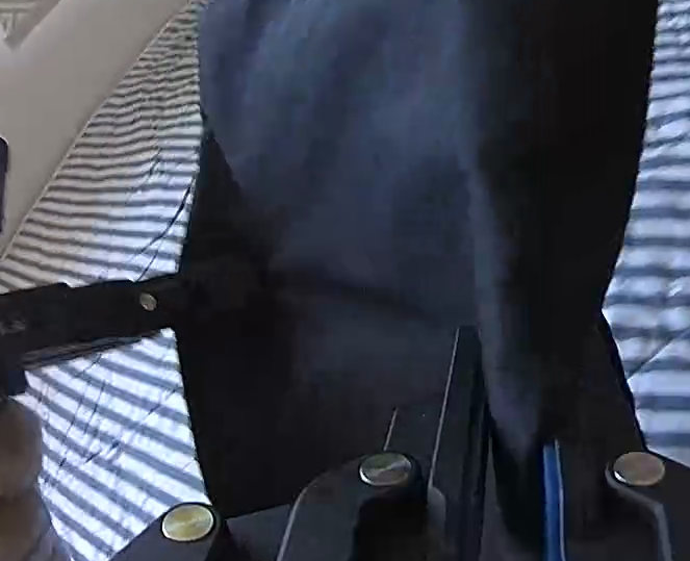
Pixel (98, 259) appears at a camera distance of 70.0 cm.
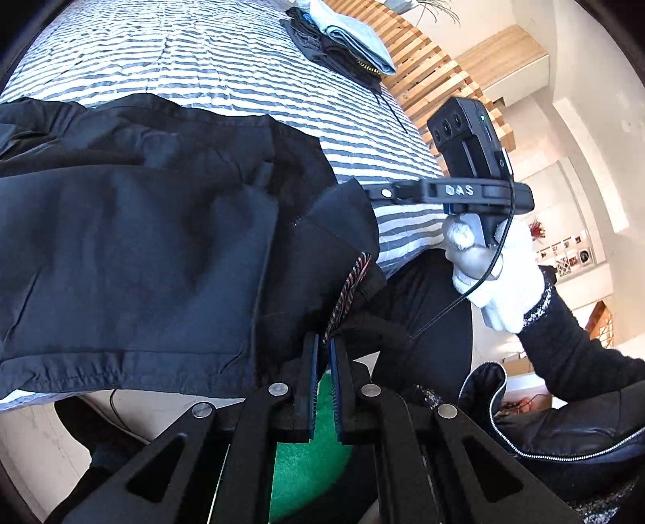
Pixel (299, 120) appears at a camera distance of 33.4 cm.
